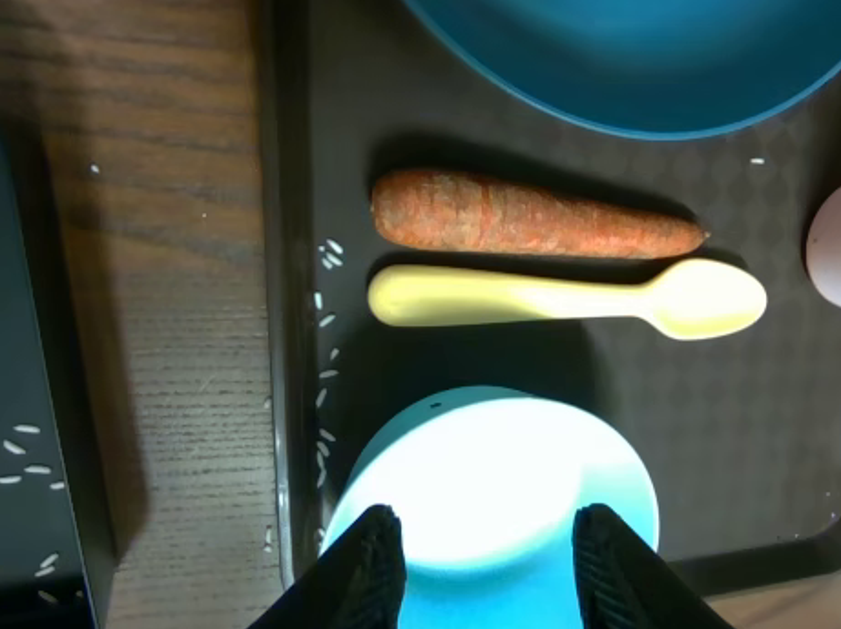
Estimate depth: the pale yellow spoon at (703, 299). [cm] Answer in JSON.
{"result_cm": 24.0}
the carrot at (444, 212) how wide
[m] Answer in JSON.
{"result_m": 0.022}
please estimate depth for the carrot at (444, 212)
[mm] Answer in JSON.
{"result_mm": 189}
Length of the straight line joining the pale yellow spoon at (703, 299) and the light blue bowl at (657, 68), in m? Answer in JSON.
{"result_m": 0.091}
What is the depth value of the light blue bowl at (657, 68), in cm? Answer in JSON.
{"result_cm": 20.8}
